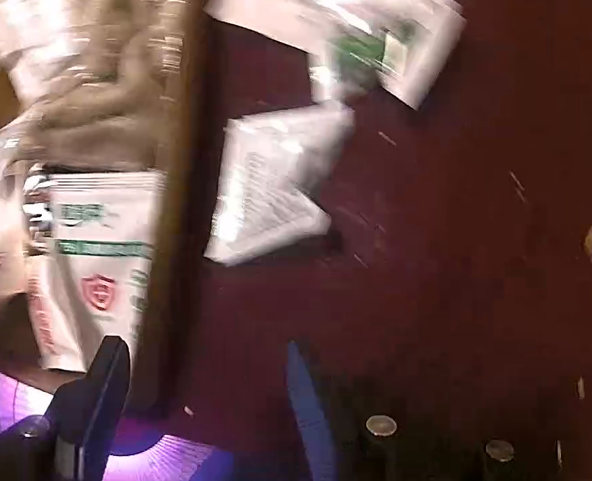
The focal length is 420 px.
(1) Which is nearest the camera out of point x=439, y=318 and point x=80, y=26? Tell me briefly.
Solution: The nearer to the camera, of point x=439, y=318 and point x=80, y=26, is point x=439, y=318.
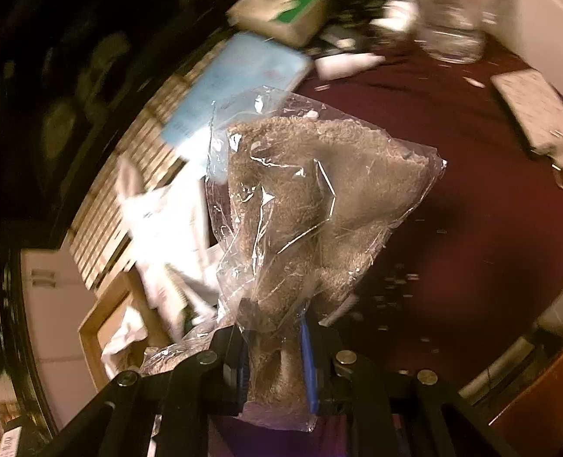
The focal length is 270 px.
(2) Which is nearest the camera out of point x=186, y=208 and point x=168, y=104? Tell me briefly.
Solution: The nearer to the camera, of point x=186, y=208 and point x=168, y=104, is point x=186, y=208.
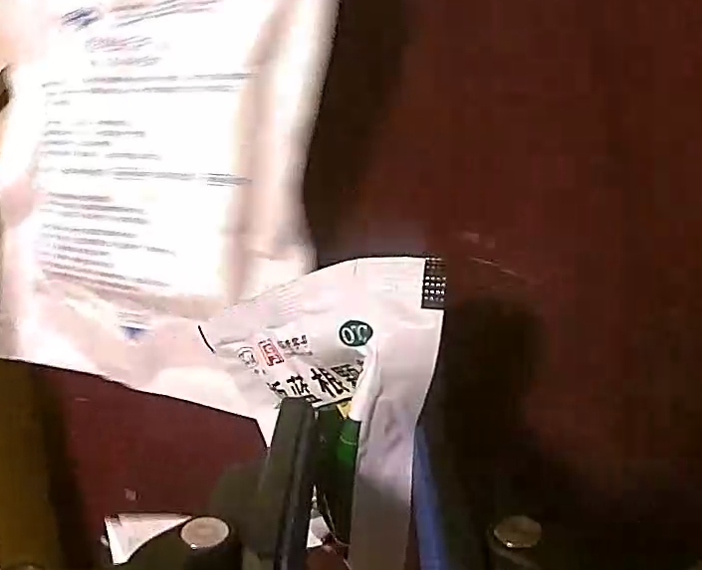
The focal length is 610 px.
(3) Which is nearest the camera out of point x=513, y=53 and point x=126, y=197? Tell me briefly.
Solution: The nearer to the camera, of point x=513, y=53 and point x=126, y=197, is point x=513, y=53.
